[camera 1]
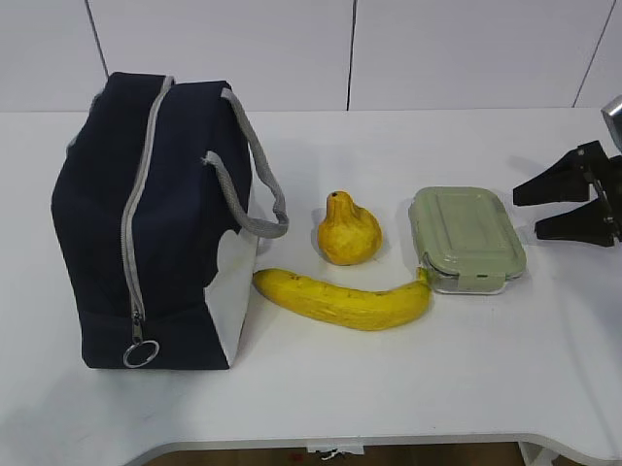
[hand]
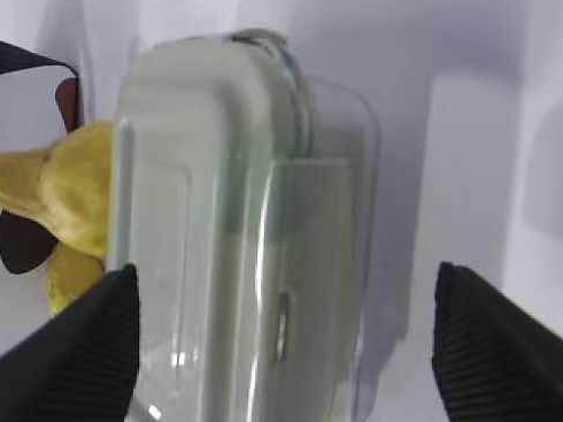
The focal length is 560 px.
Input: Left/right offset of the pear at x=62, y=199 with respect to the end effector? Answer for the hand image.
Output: 99 mm left.
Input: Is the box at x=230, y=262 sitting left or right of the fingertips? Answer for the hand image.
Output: Left.
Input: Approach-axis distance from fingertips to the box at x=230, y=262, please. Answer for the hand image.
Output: 25 mm.
